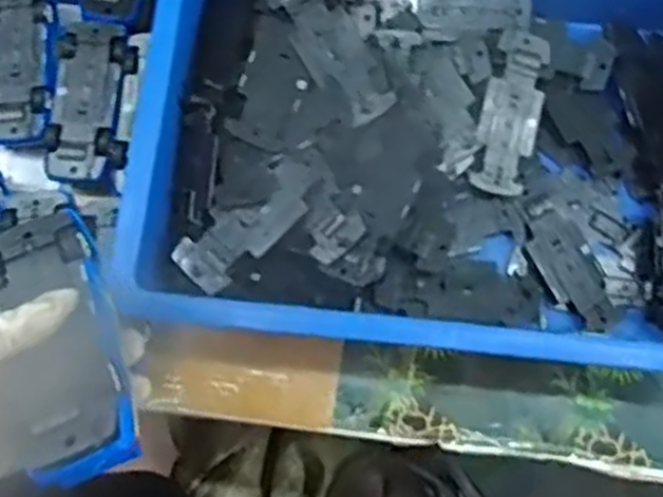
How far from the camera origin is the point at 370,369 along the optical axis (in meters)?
0.637

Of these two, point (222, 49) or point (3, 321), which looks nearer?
point (3, 321)

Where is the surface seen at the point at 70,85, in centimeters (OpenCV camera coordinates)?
(-20.5, -12.9, 63.9)

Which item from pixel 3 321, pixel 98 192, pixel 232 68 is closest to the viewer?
pixel 3 321

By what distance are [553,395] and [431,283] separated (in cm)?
13.1

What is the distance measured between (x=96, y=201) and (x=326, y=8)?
233 mm

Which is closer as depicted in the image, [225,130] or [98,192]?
[225,130]

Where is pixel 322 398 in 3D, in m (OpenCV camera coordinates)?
(-0.006, 0.113, 0.635)

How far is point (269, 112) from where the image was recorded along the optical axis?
59.4 cm

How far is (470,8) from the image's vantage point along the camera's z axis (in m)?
0.633

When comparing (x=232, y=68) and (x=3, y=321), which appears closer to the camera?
(x=3, y=321)

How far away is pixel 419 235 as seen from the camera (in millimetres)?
604

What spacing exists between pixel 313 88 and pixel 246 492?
1.856ft

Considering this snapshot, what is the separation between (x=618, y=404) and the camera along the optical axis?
630 mm

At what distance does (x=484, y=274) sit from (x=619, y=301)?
0.109 meters

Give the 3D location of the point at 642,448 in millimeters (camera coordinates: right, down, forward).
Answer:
(238, 152, 625)

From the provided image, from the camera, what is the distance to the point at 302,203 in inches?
23.38

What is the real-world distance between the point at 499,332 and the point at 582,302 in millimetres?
112

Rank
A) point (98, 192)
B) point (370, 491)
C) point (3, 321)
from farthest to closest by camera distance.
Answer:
1. point (370, 491)
2. point (98, 192)
3. point (3, 321)

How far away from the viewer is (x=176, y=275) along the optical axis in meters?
0.590

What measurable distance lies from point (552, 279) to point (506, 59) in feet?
0.569

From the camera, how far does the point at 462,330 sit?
1.793 feet

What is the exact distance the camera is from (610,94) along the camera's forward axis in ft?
2.095
